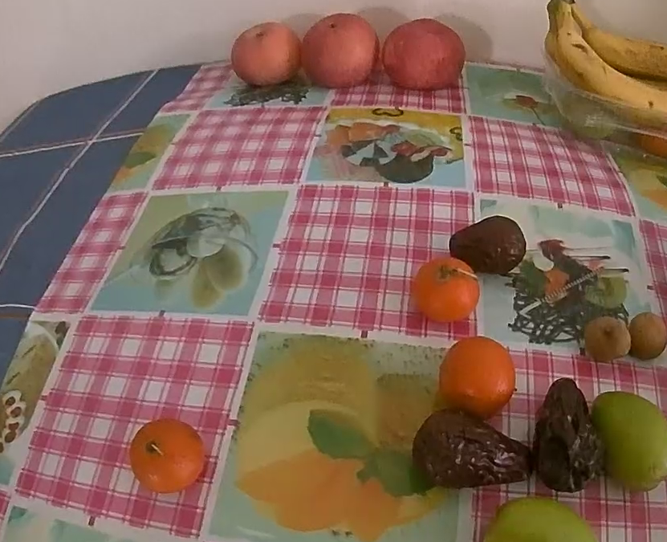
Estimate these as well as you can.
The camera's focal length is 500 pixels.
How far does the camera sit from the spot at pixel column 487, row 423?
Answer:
It's about 20.4cm away.
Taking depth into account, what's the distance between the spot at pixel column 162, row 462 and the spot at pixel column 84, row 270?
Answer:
19.0cm or so.
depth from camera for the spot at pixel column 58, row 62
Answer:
Around 58.0cm.
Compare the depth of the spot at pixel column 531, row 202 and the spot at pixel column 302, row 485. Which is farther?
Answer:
The farther one is the spot at pixel column 531, row 202.
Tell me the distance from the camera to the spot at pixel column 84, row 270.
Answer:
Depth: 33.0cm.
